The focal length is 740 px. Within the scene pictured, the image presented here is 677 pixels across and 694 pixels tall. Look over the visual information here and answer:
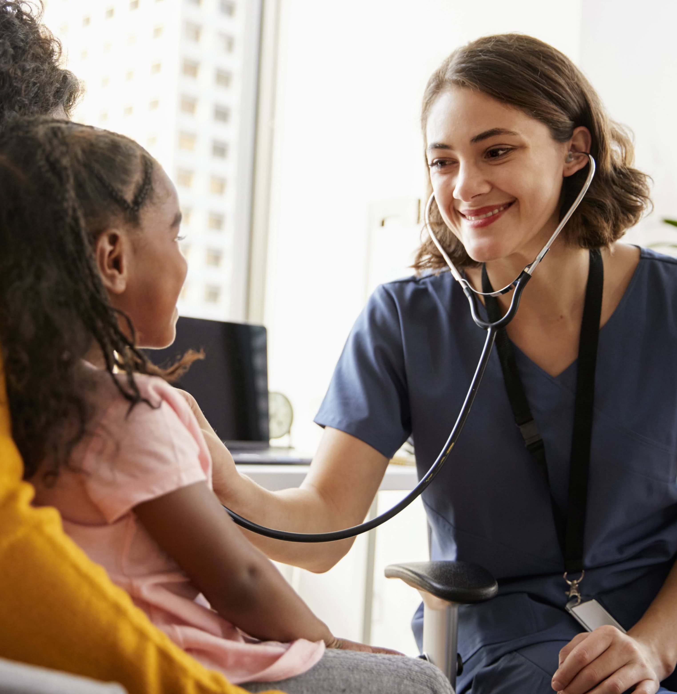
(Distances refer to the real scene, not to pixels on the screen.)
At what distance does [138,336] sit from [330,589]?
204 centimetres

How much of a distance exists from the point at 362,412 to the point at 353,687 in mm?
632

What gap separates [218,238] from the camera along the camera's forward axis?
3.24 meters

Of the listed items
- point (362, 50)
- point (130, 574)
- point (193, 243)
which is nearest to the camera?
point (130, 574)

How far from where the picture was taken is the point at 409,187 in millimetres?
2354

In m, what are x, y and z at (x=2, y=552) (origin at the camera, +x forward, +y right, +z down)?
(0.45, -0.20, 0.12)

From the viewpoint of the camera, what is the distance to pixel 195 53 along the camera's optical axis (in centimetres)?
310

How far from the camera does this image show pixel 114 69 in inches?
119

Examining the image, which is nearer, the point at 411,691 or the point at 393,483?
the point at 411,691

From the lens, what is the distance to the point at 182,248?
10.9 ft

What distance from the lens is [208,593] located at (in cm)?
57

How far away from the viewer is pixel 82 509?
1.76ft

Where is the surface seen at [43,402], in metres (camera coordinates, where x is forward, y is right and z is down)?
(0.51, -0.20, 0.04)

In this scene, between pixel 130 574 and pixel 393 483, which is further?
pixel 393 483

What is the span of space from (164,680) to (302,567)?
0.67m

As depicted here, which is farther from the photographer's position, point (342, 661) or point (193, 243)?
point (193, 243)

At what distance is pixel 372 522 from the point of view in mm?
882

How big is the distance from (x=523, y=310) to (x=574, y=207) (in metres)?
0.20

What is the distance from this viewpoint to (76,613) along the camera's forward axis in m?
0.46

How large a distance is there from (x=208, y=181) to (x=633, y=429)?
2428mm

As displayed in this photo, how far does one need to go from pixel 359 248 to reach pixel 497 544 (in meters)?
1.57

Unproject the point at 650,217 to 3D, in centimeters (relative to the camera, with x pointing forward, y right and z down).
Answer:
(205, 86, -36)

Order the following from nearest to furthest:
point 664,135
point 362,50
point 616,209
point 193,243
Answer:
point 616,209, point 664,135, point 362,50, point 193,243
